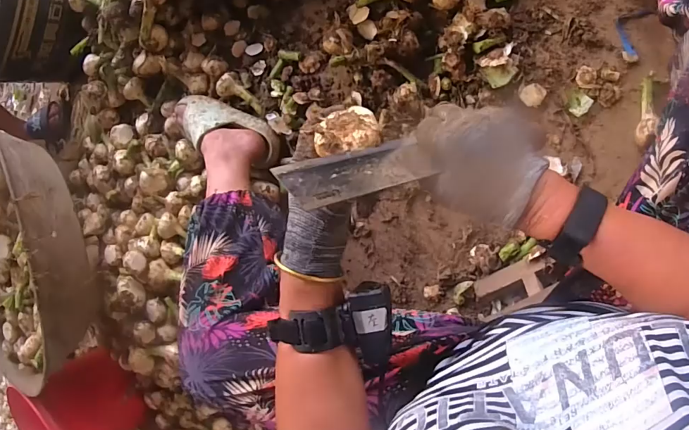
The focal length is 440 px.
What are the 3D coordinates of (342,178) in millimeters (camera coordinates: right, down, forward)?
(-1, -26, 308)

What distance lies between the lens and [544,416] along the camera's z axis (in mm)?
229

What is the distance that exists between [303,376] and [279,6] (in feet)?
2.131

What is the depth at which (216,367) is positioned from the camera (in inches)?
18.82

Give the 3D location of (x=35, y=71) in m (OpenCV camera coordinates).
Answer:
(-0.855, -0.350, 0.899)

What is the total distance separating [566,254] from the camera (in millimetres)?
295

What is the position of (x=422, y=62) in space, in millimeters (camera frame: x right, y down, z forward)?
(116, -237, 640)

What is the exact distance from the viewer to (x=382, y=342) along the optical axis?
1.213 feet

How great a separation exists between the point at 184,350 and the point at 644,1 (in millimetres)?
829

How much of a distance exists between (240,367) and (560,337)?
13.99 inches

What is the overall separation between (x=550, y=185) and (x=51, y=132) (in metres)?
1.251

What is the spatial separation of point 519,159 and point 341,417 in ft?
1.521

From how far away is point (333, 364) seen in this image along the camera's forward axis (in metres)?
0.362

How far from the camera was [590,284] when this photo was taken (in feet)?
1.191

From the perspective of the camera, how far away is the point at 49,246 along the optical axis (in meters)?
0.657

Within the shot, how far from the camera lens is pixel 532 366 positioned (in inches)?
10.53

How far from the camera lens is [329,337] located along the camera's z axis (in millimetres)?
360
